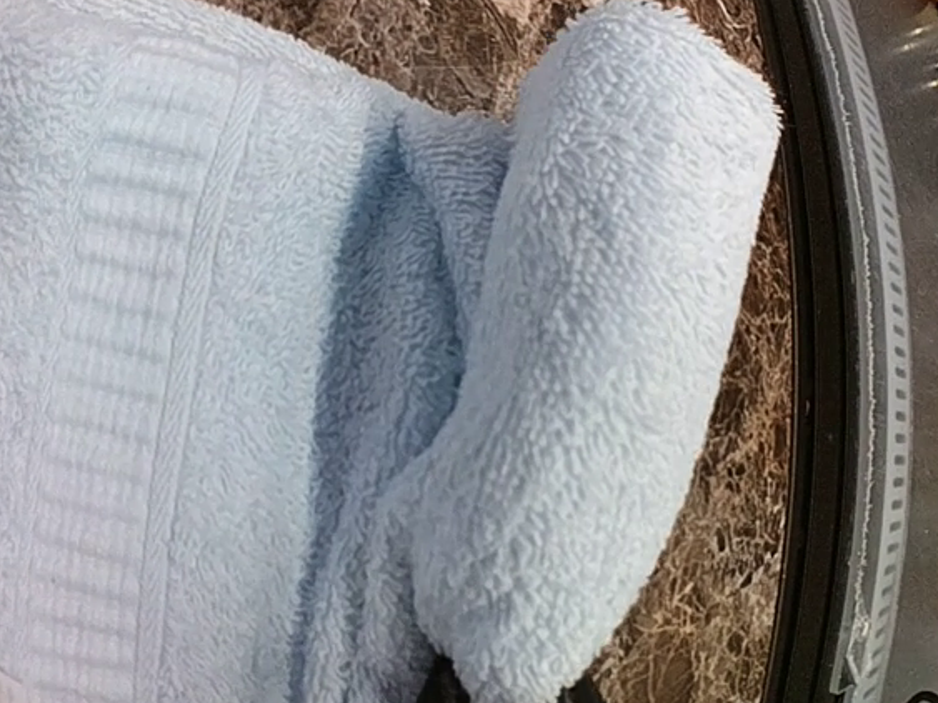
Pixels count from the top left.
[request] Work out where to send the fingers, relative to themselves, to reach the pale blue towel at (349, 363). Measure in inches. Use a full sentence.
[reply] Measured from the fingertips in the gripper frame, the pale blue towel lies 1.1 inches left, 2.0 inches up and 1.0 inches forward.
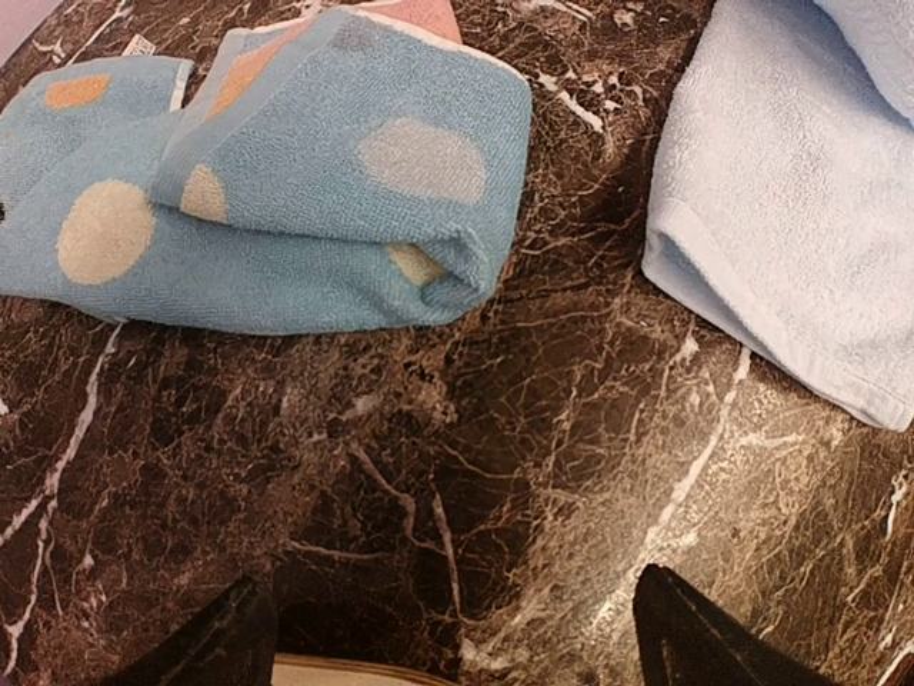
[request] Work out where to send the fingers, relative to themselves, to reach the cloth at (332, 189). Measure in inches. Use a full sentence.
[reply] Measured from the fingertips in the gripper frame, the cloth at (332, 189) lies 1.5 inches left, 2.8 inches up and 3.5 inches forward.
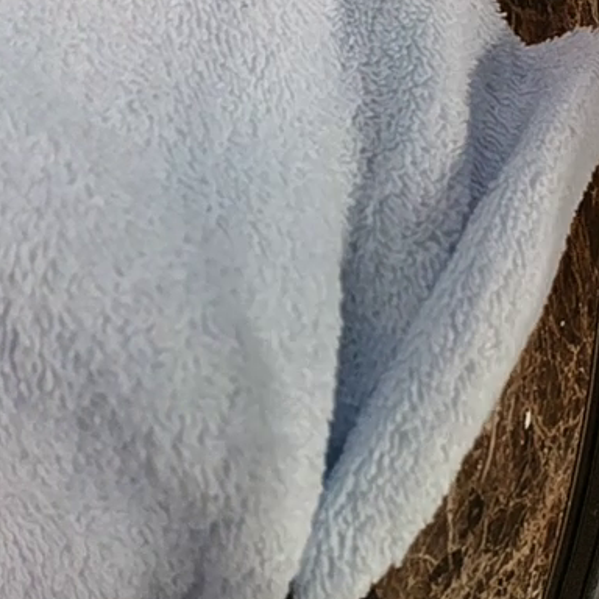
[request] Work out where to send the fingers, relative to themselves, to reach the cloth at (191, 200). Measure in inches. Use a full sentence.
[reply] Measured from the fingertips in the gripper frame, the cloth at (191, 200) lies 0.8 inches left, 2.7 inches up and 0.6 inches forward.
